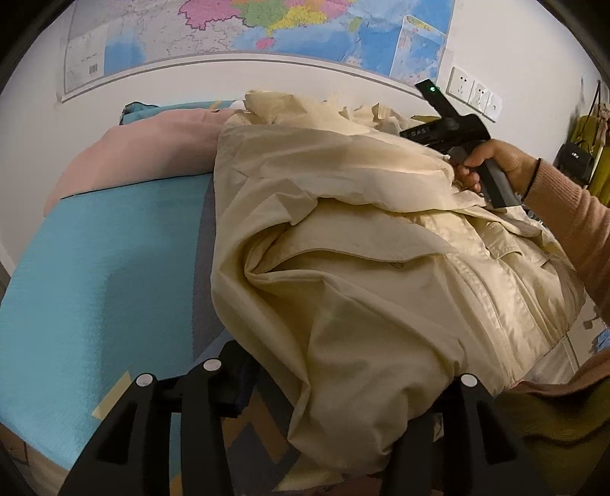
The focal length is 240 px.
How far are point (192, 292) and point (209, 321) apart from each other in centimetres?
2.6

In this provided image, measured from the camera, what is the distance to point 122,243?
0.164 m

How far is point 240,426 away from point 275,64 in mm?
544

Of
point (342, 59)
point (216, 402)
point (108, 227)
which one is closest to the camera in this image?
point (216, 402)

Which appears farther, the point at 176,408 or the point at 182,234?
the point at 182,234

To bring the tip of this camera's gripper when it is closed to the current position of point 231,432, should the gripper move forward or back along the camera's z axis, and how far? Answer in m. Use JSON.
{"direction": "back", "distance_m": 0.039}

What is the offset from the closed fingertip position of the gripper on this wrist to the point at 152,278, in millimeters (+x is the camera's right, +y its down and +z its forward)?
(-114, -20, 18)

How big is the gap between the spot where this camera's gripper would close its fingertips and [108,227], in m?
0.213

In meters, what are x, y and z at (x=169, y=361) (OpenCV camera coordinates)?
(-0.081, 0.061, 0.112)

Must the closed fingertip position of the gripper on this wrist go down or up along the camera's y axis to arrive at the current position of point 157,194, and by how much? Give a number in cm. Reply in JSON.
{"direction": "up", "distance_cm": 10.6}

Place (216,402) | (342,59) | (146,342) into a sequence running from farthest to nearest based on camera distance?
(342,59)
(146,342)
(216,402)

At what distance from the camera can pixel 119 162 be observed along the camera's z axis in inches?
7.97

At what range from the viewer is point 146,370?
0.343 ft

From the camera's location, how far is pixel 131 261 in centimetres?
15.4

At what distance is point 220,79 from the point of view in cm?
35.4

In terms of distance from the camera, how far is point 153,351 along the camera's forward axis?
114 millimetres

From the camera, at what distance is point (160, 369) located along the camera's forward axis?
108 mm

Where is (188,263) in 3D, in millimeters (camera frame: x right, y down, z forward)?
(-89, 4, 163)

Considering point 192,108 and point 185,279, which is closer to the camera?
point 185,279

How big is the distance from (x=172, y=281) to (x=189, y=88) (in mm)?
445

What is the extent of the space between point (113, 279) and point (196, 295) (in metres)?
0.078

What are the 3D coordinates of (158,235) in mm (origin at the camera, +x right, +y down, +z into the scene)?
(-130, -20, 178)

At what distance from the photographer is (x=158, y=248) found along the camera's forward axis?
0.168 m

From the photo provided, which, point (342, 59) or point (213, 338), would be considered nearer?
point (213, 338)

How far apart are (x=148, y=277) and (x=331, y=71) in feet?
1.640

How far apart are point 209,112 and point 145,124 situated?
0.367 ft

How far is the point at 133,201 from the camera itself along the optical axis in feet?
0.671
